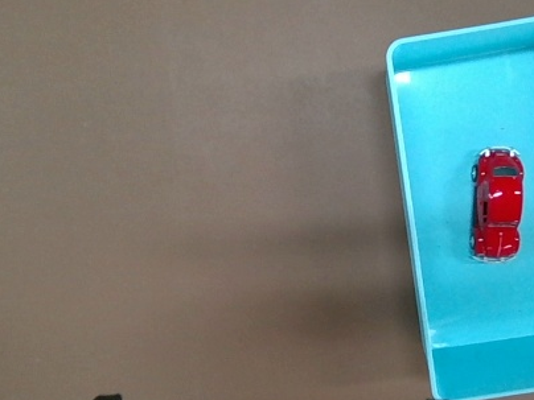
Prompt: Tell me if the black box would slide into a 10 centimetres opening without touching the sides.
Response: Black box not visible.

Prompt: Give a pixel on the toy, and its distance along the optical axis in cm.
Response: (498, 207), 49 centimetres

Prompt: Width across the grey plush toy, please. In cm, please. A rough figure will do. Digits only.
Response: No grey plush toy in view.

